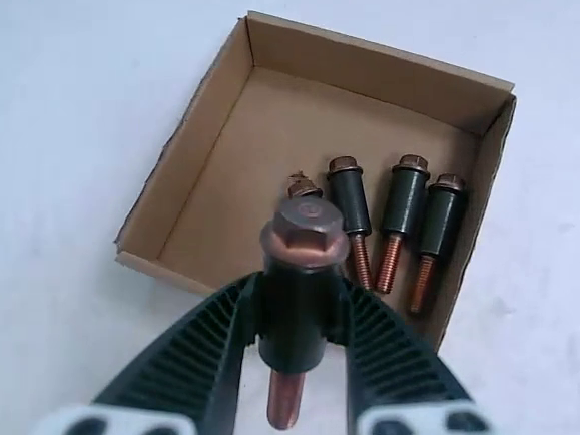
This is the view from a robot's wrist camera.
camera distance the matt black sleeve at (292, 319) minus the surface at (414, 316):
-11.1 centimeters
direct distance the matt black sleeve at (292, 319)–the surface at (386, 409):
4.3 centimeters
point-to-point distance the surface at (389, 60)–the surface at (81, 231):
20.1 centimeters
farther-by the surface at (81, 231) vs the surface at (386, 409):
19.6 centimeters
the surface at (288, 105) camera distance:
27.8 centimeters
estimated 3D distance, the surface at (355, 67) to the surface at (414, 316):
14.0 centimeters
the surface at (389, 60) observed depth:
23.6 centimeters
